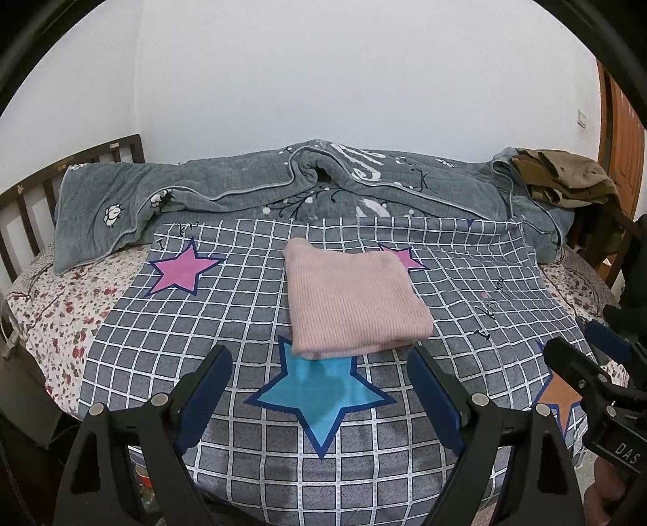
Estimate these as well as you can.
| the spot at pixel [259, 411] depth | 0.26 metres. |
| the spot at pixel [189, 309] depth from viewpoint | 0.38 metres. |
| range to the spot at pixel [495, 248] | 0.57 metres. |
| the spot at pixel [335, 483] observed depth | 0.21 metres. |
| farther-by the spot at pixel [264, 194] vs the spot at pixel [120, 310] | 0.23 metres. |
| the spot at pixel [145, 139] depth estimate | 0.82 metres. |
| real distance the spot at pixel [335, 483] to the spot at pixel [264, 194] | 0.60 metres. |
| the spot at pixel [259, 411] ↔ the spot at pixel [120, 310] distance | 0.34 metres. |
